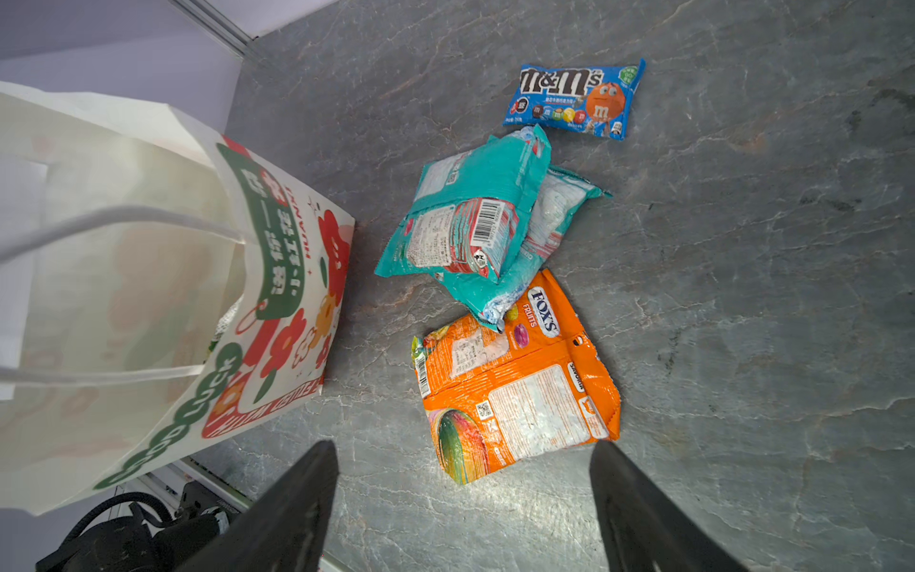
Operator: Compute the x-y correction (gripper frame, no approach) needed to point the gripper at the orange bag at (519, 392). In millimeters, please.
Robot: 46 millimeters right, then 100 millimeters down
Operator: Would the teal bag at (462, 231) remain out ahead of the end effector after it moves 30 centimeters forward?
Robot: no
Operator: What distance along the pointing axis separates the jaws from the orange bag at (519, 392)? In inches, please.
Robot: about 4.8 inches
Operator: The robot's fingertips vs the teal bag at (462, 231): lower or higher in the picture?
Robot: lower
